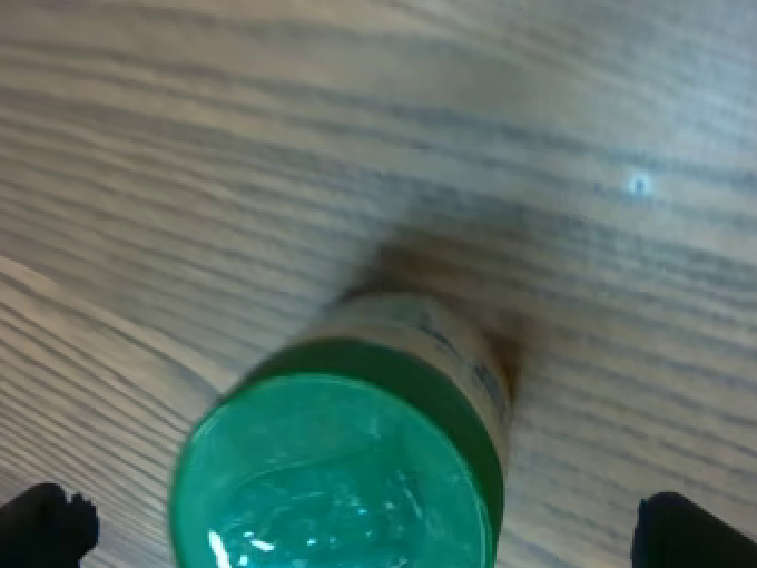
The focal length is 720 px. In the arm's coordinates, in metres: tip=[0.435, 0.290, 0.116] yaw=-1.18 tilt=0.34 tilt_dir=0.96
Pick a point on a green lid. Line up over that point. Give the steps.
Green lid: pixel (339, 491)
Going straight down, the gripper lands at: (413, 420)
Gap right in the picture ≈ -0.013 m
Gap up in the picture ≈ -0.014 m
Picture right, in the arm's axes = (cos(yaw), sin(yaw)) = (cos(-1.18), sin(-1.18)) = (0.381, -0.925)
Picture up, in the arm's axes = (-sin(yaw), cos(yaw)) = (0.925, 0.381)
Move = gap right × picture right + gap up × picture up = -0.013 × (0.381, -0.925) + (-0.014) × (0.925, 0.381) = (-0.018, 0.007) m
Goal = tip + move = (0.435, 0.290) + (-0.018, 0.007) = (0.417, 0.297) m
Length of the move = √((-0.018)² + 0.007²) = 0.019 m
Already lined up (within 0.02 m)? 0.019 < 0.02, so yes
